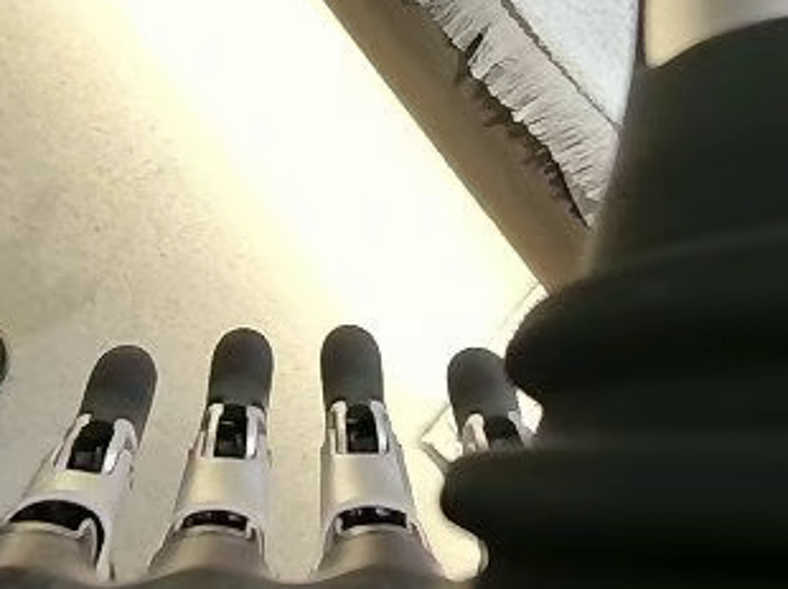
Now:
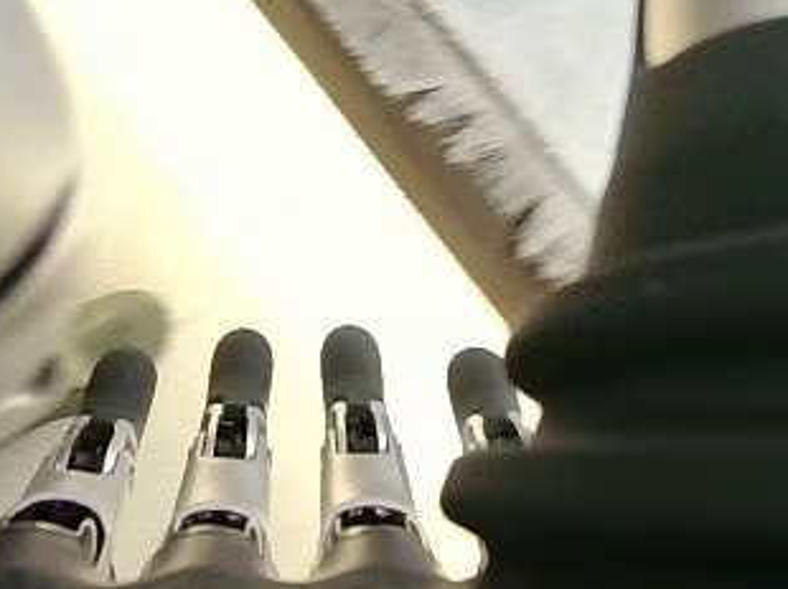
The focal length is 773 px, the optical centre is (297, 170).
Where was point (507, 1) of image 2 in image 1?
out of view
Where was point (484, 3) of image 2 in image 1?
out of view
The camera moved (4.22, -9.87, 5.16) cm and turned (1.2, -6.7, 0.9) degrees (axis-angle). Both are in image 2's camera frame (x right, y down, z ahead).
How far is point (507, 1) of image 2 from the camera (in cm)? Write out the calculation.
Same point in image 1: out of view, so can't triangulate
Depth by eye: about 41.2 cm
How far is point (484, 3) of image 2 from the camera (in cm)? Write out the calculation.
Same point in image 1: out of view, so can't triangulate
Depth by eye: about 41.6 cm
